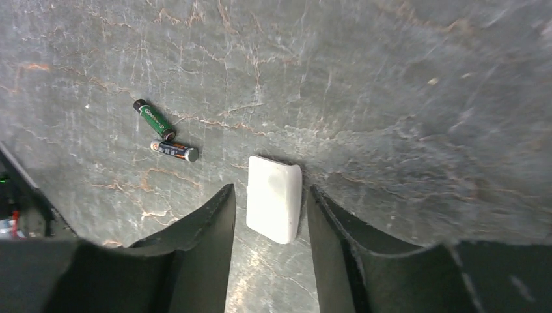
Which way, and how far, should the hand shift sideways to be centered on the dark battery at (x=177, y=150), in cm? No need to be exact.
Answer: Left: 7 centimeters
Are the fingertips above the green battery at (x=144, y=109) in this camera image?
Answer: No
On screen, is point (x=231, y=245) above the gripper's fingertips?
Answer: No
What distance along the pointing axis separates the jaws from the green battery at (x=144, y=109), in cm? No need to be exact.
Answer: Around 8 centimeters
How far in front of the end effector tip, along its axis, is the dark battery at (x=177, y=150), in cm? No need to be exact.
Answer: Around 5 centimeters
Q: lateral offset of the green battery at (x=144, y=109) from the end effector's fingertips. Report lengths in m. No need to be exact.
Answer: Left: 0.10 meters
